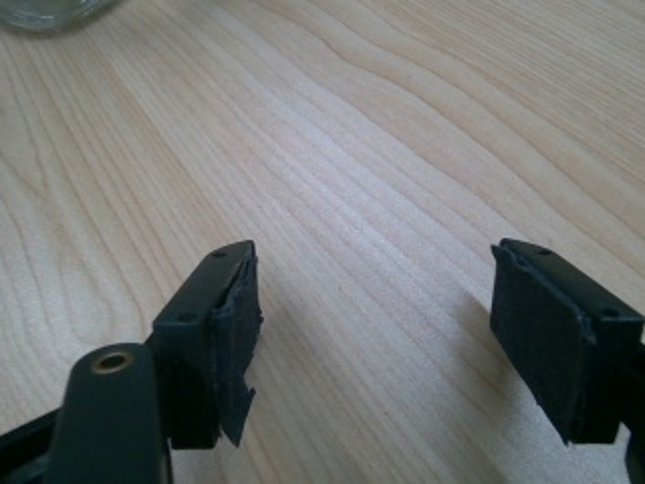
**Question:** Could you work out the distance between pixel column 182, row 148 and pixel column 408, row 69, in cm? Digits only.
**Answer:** 8.2

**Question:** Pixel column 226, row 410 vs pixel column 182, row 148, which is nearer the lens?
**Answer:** pixel column 226, row 410

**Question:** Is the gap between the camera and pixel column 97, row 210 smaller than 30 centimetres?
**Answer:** Yes

